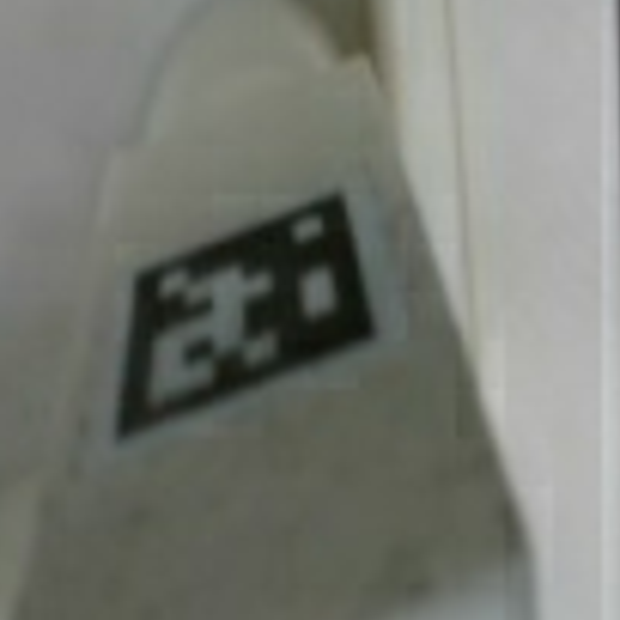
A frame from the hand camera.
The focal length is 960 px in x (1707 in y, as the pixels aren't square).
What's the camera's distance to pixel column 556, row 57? Its depth is about 11.7 cm.
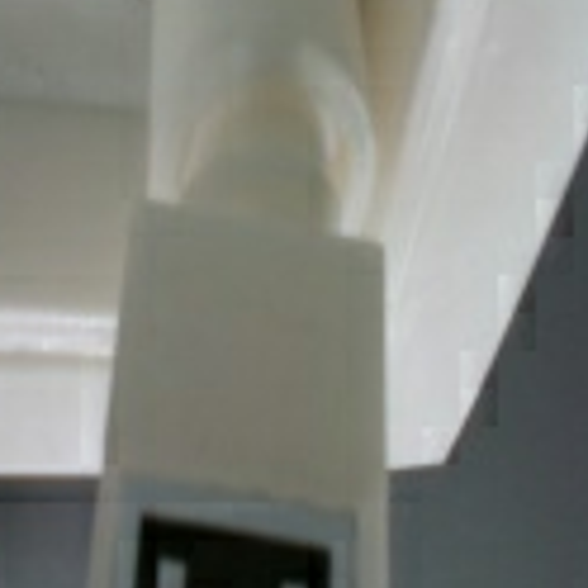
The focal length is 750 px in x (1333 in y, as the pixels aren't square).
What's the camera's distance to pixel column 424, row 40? Its depth is about 9.9 cm.
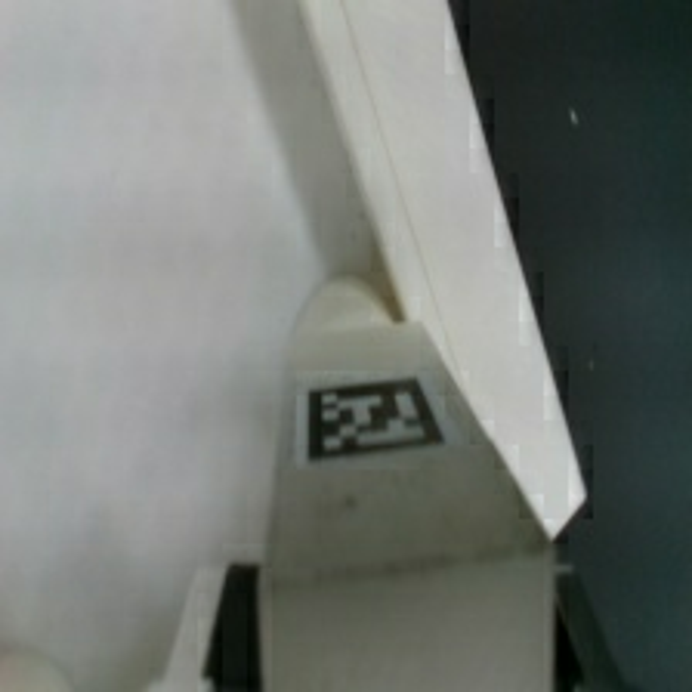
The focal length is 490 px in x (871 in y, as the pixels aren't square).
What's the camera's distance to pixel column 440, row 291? Its depth is about 11.7 cm.
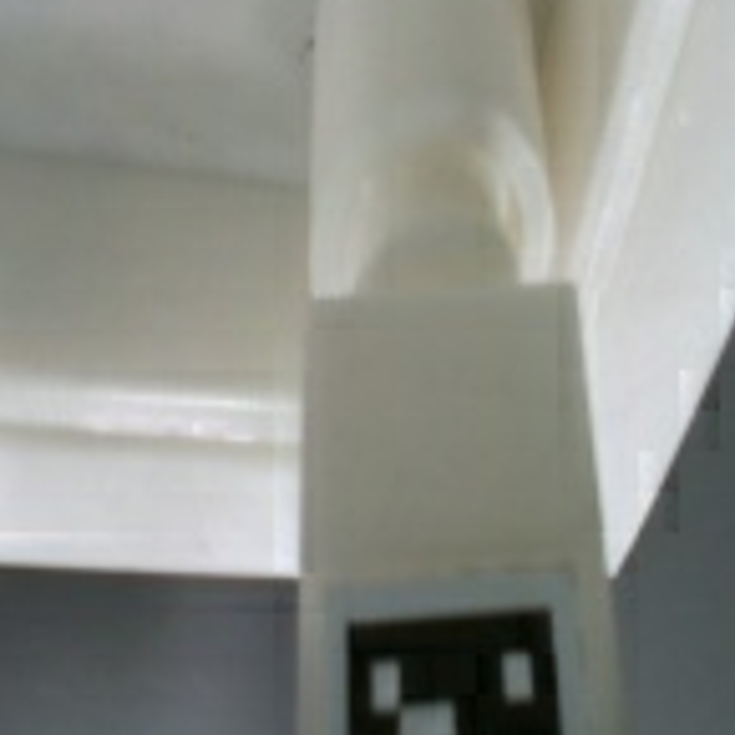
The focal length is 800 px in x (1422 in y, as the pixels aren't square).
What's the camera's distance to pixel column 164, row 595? Its depth is about 20.1 cm.
